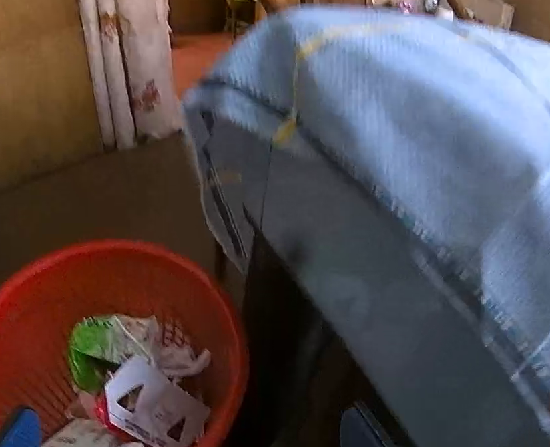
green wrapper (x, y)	(87,347)
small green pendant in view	0.
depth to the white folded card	266mm.
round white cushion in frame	0.
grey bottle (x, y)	No grey bottle in this image.
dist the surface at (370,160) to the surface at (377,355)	86mm.
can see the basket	1.
